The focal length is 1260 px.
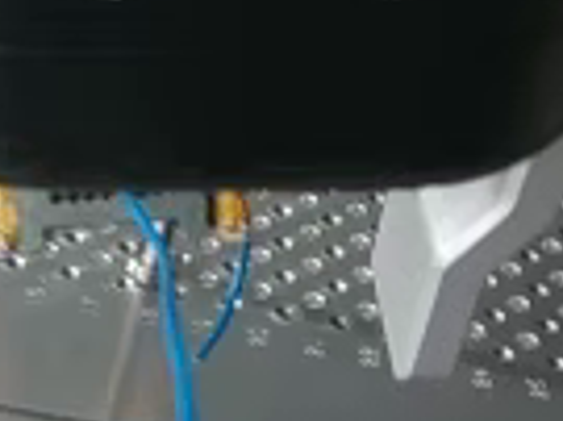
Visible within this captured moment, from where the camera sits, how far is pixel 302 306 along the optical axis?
0.47 metres

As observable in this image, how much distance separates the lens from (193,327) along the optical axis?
44.3cm

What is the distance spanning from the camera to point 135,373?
417mm

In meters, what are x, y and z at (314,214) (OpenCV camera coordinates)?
(0.013, 0.002, 0.513)

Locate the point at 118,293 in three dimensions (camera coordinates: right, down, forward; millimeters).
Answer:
(-57, 29, 445)

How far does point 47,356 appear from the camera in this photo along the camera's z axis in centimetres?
41.2

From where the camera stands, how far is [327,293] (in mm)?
476

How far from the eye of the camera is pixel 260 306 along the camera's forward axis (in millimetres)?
462

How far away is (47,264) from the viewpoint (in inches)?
17.64

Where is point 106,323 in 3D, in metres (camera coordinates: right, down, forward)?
(-0.060, 0.039, 0.432)

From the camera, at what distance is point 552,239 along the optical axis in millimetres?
544

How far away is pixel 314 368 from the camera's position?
444 millimetres
